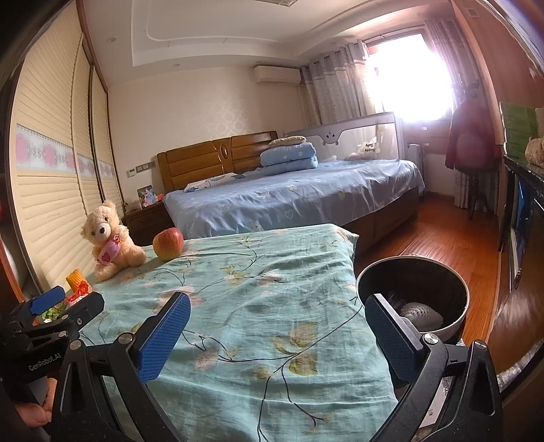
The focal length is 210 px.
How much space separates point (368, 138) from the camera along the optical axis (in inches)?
70.74

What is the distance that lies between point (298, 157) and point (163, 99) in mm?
2027

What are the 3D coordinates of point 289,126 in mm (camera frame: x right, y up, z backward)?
(224, 1741, -3113)

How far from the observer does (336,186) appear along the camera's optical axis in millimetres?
954

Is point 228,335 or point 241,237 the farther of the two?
point 241,237

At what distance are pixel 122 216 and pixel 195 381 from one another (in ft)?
8.116

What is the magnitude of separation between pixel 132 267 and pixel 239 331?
463mm

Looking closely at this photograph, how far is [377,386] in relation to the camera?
0.137 m

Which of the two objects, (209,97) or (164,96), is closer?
(164,96)

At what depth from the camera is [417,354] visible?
0.185ft

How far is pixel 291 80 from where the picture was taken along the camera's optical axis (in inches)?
109.74

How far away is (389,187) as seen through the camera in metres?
1.174

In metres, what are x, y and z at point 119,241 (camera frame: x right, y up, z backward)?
(-0.442, -0.022, -0.473)

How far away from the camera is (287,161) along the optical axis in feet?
6.170

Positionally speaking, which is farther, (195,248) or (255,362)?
(195,248)

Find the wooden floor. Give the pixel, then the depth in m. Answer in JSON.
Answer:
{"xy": [442, 238], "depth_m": 1.186}

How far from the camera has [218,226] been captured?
686 millimetres

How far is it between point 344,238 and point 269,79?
3241mm
